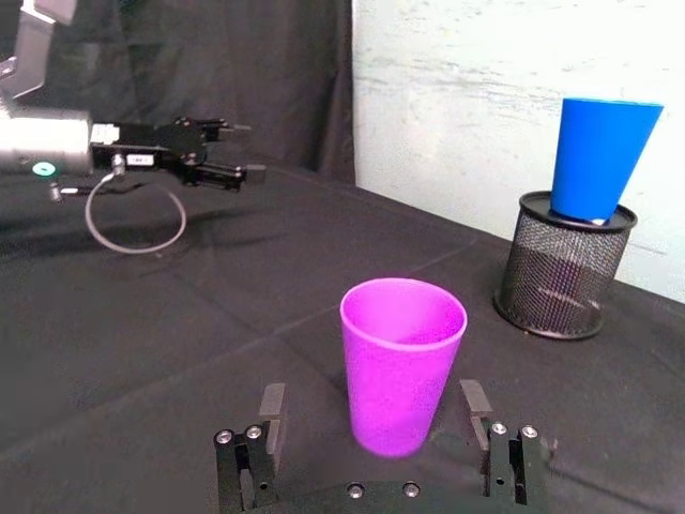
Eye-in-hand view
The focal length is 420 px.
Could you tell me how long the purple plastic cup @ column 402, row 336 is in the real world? 9.6 cm.
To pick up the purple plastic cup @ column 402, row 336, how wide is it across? 5.0 cm.
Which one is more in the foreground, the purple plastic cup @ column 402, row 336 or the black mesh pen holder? The purple plastic cup.
